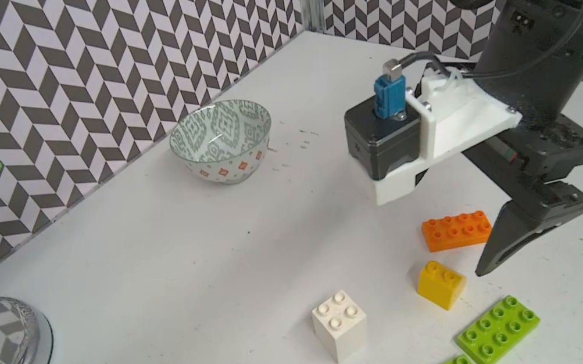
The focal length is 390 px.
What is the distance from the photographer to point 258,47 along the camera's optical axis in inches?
28.07

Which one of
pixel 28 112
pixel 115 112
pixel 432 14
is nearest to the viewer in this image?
pixel 28 112

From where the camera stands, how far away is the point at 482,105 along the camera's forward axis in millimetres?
233

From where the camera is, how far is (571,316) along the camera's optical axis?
0.30m

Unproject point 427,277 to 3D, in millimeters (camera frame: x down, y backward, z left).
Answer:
(76, -314, -114)

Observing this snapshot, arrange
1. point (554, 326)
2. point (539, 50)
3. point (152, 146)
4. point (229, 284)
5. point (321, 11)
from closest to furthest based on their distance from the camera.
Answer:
point (539, 50) < point (554, 326) < point (229, 284) < point (152, 146) < point (321, 11)

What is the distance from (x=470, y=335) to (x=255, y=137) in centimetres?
32.1

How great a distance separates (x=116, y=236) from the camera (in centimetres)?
43.0

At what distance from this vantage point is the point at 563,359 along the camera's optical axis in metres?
0.27

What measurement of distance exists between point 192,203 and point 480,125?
323 millimetres

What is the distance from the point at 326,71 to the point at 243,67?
146 millimetres

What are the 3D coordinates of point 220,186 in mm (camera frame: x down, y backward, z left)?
(10, -475, 83)

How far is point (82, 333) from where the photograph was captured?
347 mm

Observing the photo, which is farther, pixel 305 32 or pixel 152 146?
pixel 305 32

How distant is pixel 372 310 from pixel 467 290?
8.6 centimetres

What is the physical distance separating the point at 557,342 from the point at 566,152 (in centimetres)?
15.4

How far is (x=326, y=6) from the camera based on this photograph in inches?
32.56

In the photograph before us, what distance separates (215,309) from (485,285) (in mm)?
242

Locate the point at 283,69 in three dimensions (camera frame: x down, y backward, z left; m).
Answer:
(-0.159, -0.666, 0.008)

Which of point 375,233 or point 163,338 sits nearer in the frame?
point 163,338

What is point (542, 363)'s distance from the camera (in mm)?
274

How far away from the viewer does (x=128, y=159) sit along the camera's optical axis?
0.55 metres

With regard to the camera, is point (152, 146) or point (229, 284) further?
point (152, 146)
